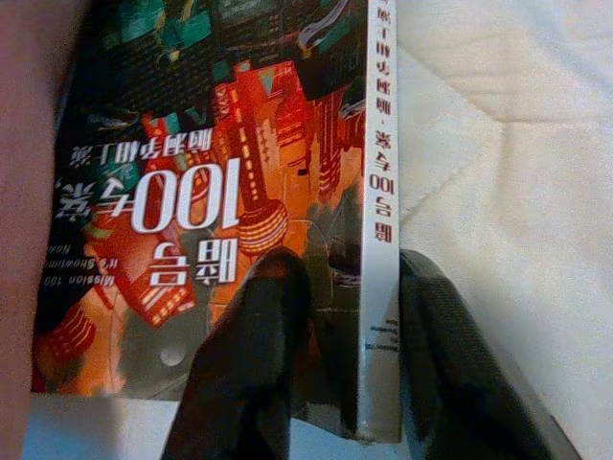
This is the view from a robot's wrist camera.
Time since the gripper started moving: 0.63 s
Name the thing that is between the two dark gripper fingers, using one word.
Book

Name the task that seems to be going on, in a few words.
Gripping a book

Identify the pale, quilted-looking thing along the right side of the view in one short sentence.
It is a cream-coloured fabric surface with stitched lines, like bedding.

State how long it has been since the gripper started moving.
0.63 s

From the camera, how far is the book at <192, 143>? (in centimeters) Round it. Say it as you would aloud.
Thirteen centimetres.

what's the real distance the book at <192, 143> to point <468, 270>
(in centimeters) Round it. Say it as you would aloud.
Nine centimetres.

